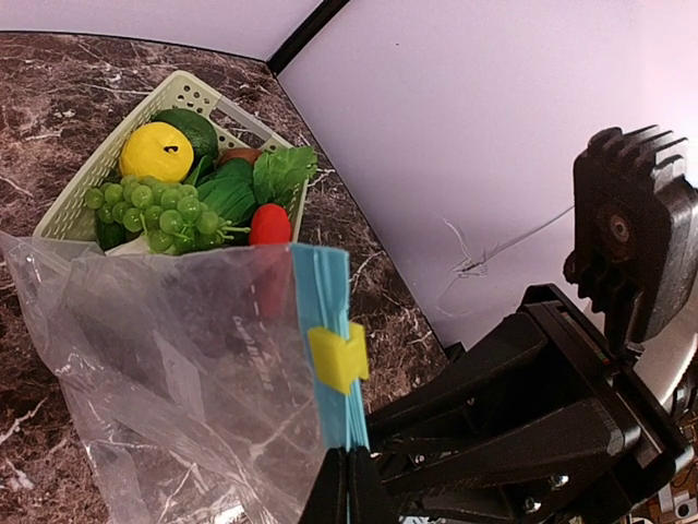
Q: The spot at pixel (39, 453) and the pale green basket located at (87, 186): how much farther off is the second one?
A: 7.8cm
Q: The spot at pixel (610, 400) and the spot at pixel (507, 73): how much farther off is the second one?
A: 45.0cm
Q: The spot at pixel (117, 24) and the spot at pixel (488, 174): how much farther off is the second one?
A: 17.2cm
Q: The spot at pixel (640, 186) and the spot at pixel (609, 423): how much farther off is the second one?
A: 2.2cm
